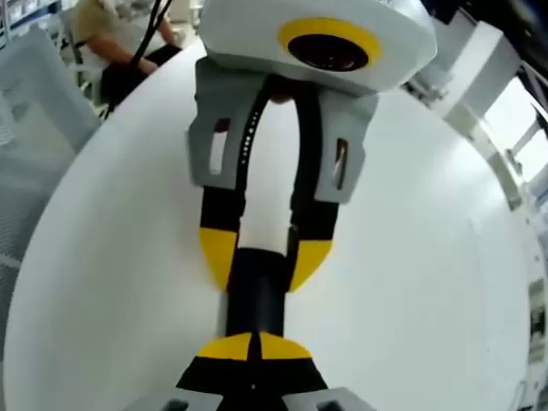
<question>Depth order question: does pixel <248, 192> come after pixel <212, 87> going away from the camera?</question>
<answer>yes</answer>
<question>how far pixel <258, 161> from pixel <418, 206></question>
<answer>around 0.218 metres</answer>
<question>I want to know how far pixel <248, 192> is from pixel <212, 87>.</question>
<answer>around 0.109 metres</answer>
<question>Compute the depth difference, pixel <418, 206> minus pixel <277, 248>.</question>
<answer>around 0.084 metres</answer>
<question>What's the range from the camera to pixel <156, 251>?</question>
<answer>around 0.144 metres</answer>
